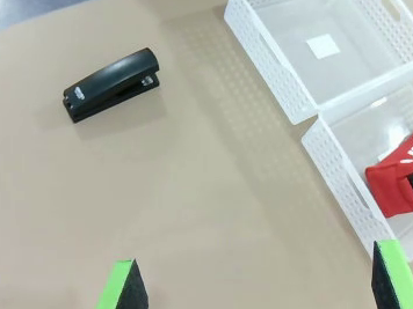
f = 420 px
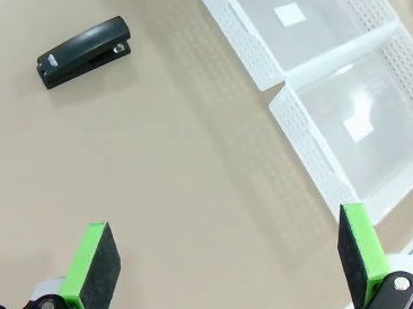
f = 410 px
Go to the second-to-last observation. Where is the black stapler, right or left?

left

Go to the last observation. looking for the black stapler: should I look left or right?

left

